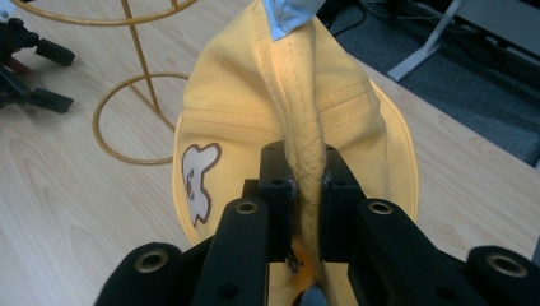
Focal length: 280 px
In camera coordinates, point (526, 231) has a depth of 330 millimeters.
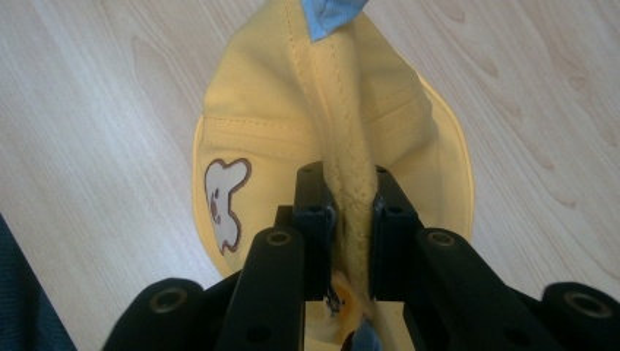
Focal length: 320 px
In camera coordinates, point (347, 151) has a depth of 88 millimeters.
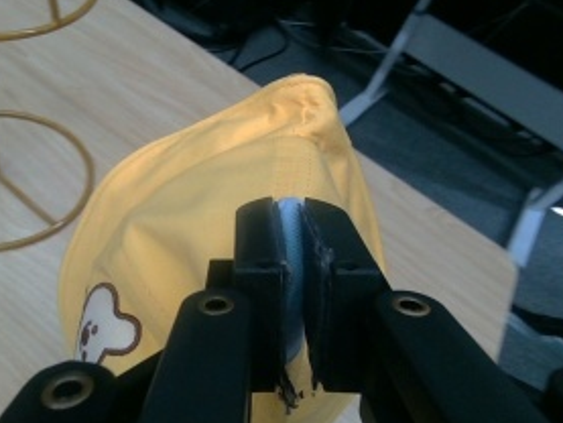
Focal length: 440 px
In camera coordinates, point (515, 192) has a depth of 1737 millimeters.
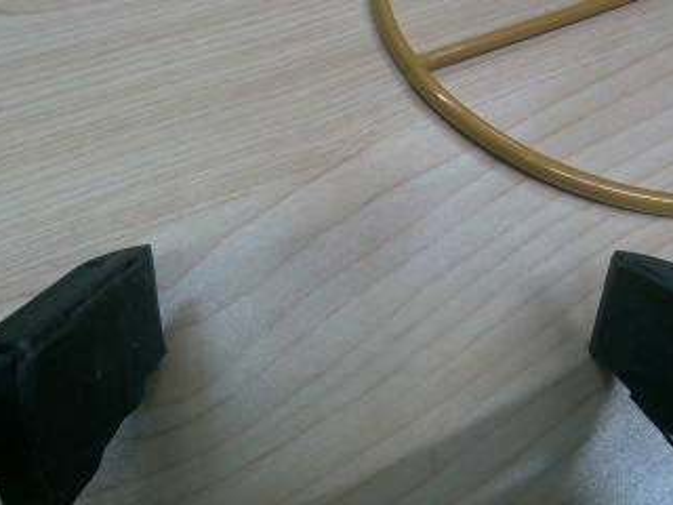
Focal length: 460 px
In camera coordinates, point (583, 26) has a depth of 142 millimeters.
